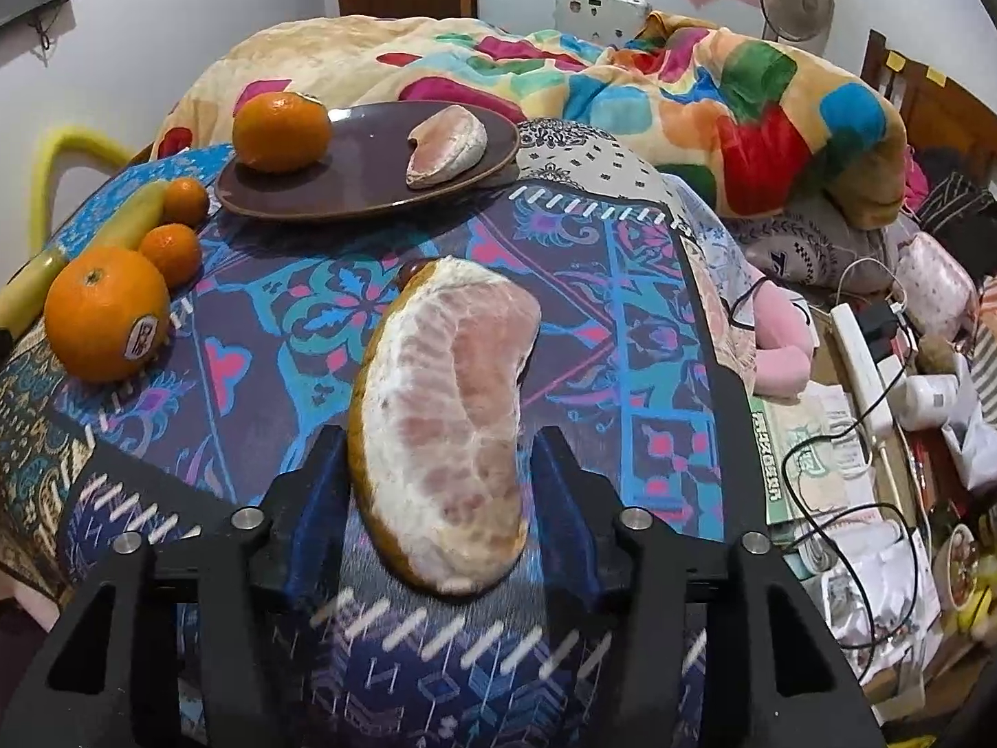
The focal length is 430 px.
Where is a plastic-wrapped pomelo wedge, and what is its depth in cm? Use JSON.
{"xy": [433, 429], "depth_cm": 10.8}
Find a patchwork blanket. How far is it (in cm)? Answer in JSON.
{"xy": [761, 124], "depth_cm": 39.1}
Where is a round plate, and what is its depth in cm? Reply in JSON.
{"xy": [360, 174], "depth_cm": 24.7}
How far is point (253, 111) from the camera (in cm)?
22.3
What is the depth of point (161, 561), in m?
0.061
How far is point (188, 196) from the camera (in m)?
0.223
